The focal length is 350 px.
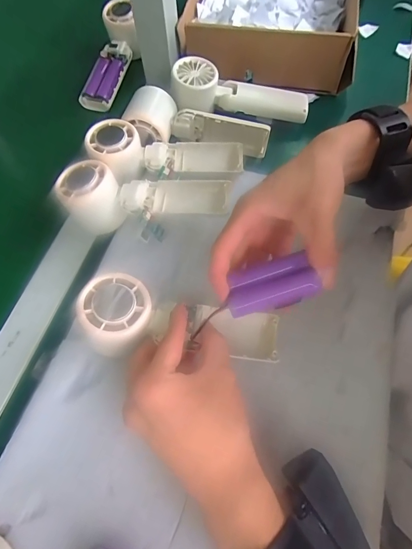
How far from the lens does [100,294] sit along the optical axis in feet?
0.875

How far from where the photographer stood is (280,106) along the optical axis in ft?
1.345

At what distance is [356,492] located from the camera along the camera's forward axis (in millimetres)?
252

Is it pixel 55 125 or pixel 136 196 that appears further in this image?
pixel 55 125

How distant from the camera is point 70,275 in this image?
1.158 ft

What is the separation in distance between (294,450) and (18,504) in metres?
0.209

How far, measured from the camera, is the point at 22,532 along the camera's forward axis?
0.246 meters

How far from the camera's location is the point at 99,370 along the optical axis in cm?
29.4

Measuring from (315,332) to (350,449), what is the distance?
0.094 m

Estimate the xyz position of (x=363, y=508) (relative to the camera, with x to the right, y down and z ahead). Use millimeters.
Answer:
(112, 167, 246)

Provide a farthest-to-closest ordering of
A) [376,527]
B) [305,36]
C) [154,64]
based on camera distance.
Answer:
[154,64] → [305,36] → [376,527]

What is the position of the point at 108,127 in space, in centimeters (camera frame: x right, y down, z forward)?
(-10.2, -15.5, 36.3)

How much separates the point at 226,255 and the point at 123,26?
393mm

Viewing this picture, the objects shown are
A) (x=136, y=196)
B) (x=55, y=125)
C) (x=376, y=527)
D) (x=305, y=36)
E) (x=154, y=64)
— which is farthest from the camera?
(x=55, y=125)

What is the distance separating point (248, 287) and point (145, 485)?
168 mm

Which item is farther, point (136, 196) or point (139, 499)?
point (136, 196)

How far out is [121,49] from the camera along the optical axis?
1.527ft

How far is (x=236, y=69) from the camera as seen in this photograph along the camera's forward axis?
17.33 inches

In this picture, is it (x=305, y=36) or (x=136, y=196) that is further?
(x=305, y=36)

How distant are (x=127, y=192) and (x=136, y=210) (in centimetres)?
2.1

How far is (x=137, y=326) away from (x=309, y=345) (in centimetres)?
15.2

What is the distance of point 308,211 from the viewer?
0.241 m

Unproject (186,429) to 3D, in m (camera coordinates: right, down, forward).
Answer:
(-0.012, 0.095, 0.212)
